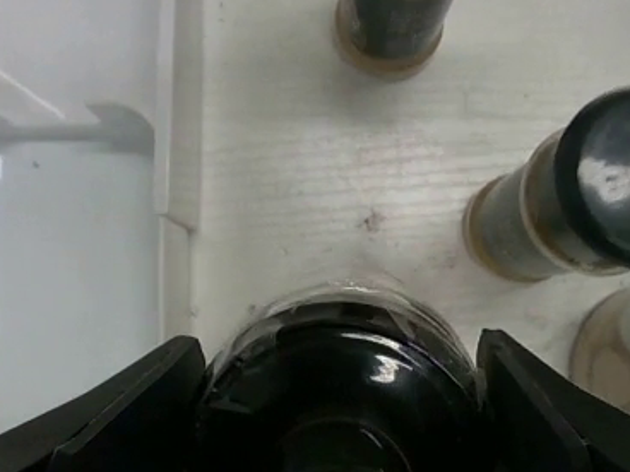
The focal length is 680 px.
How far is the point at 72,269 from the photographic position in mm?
240

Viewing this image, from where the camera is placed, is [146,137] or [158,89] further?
[146,137]

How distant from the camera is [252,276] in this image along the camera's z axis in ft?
0.795

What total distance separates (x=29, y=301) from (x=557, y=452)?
0.660 ft

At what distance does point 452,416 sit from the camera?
112 mm

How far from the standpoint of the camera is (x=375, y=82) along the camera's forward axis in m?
0.250

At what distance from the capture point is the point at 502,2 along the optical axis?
253 mm

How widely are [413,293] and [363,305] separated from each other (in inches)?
4.85

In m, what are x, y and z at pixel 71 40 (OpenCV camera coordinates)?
(-0.087, -0.070, 0.251)

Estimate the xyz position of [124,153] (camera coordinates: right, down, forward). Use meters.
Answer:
(-0.067, -0.029, 0.244)

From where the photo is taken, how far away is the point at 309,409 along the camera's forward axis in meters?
0.106

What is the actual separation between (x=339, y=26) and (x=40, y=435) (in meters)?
0.182

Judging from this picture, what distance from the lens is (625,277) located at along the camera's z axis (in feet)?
0.791

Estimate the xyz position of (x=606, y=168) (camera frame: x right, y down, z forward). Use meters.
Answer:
(0.061, -0.014, 0.138)

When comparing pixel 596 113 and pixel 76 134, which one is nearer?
pixel 596 113

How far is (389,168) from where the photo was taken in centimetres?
24.6

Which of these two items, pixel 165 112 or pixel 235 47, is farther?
pixel 235 47

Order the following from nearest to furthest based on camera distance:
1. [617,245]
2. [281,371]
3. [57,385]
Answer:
1. [281,371]
2. [617,245]
3. [57,385]

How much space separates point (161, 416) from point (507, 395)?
6.1cm

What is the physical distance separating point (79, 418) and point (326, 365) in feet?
0.124

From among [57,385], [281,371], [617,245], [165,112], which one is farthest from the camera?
[57,385]

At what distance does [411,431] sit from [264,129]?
0.529 ft

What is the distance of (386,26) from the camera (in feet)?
0.656
